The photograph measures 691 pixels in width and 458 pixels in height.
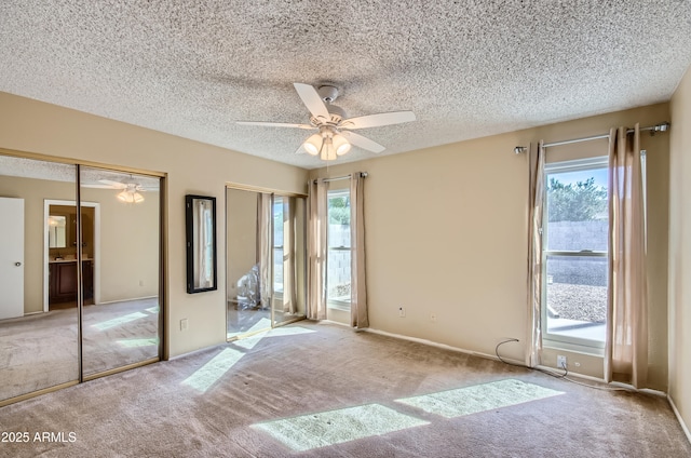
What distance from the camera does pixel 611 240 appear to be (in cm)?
295

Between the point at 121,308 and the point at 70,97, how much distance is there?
211 cm

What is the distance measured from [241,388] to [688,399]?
137 inches

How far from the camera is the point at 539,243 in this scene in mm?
3367

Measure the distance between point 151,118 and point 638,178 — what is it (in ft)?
15.1

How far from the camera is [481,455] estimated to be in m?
2.07

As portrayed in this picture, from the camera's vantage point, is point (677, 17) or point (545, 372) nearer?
point (677, 17)

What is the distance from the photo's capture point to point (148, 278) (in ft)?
11.8

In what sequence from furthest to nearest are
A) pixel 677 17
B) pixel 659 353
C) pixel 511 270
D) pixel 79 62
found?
pixel 511 270, pixel 659 353, pixel 79 62, pixel 677 17

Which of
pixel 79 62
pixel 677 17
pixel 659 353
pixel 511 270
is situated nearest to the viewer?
pixel 677 17

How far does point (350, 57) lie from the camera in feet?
6.94

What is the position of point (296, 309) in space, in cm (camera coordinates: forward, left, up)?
(550, 85, -139)

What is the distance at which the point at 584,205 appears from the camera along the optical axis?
3.25m

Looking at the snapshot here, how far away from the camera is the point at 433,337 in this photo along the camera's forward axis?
13.8 feet

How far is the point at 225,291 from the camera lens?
14.0 ft

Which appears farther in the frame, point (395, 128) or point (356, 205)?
point (356, 205)

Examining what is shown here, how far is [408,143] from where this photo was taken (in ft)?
13.3

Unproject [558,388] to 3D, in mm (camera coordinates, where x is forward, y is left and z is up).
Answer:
(2947, -1979, -1478)

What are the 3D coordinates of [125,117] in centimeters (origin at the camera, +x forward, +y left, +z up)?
(315, 218, 111)

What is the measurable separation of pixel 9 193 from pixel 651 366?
19.2 feet

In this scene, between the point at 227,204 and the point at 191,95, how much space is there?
187 cm

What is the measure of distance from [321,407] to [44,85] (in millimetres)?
3396

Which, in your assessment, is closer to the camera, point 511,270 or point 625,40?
point 625,40
